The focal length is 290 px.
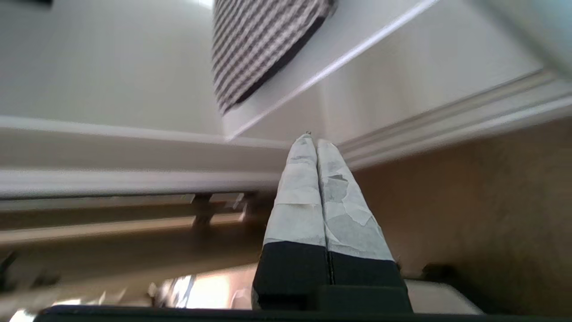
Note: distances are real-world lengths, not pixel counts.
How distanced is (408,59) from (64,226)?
155.9cm

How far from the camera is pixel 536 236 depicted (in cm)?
68.7

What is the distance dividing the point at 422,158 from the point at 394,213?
0.21 meters

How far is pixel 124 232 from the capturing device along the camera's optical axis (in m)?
1.30

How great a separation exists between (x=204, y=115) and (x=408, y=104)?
2.054 feet

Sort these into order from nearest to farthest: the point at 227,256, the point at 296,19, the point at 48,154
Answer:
the point at 296,19, the point at 48,154, the point at 227,256

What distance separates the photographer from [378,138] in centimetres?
97.0

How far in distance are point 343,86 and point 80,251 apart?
108.0 centimetres

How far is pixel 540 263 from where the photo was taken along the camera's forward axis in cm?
68.1

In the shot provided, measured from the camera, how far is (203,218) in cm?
163.6

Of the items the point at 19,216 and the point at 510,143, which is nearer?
the point at 510,143

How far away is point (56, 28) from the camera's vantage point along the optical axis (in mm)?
688

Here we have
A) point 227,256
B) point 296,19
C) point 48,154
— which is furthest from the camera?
point 227,256

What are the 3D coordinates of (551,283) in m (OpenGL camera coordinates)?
(0.616, -0.285, -0.667)

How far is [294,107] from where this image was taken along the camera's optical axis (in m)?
1.09

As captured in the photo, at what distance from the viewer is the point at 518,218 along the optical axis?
0.72 metres

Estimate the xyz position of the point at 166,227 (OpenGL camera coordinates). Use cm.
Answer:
(-62.6, -34.0, -148.4)

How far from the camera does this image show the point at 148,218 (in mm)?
1454

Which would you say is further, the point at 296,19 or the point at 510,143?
the point at 510,143

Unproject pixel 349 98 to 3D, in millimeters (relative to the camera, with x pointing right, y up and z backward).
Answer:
(230, 233, -1065)

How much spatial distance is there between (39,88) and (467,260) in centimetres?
117.3

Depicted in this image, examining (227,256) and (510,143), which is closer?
(510,143)

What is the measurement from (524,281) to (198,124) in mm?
954
